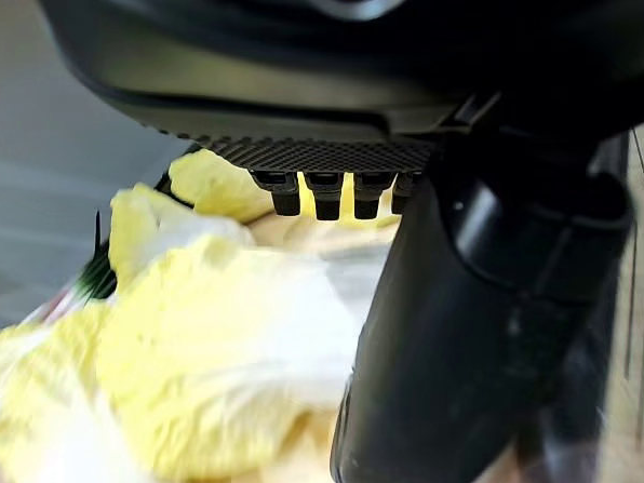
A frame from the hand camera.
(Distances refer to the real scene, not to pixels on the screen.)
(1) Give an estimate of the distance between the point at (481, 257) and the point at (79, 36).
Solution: Close to 7.0 cm.
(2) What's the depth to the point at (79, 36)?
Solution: That's 5.2 cm.
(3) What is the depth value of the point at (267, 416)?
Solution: Around 19.8 cm.
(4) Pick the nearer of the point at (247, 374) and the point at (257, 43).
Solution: The point at (257, 43), I think.
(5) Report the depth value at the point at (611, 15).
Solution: 4.1 cm, roughly.
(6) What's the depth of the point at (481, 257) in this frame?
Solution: Looks like 5.2 cm.
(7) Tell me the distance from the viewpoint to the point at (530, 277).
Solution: 5.1 cm, roughly.
